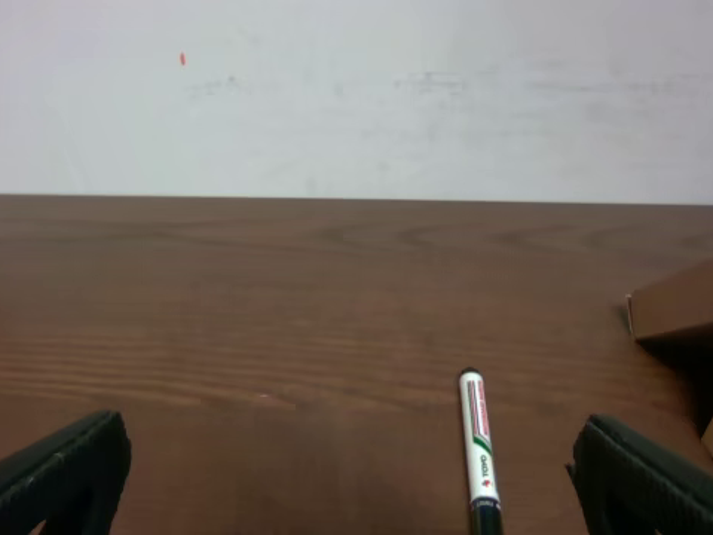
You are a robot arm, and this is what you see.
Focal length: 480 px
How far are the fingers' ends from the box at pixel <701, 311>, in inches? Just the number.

11.9

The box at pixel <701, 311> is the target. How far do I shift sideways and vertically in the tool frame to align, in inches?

right: 8.8 and down: 3.3

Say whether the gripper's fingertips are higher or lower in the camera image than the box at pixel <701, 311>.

lower

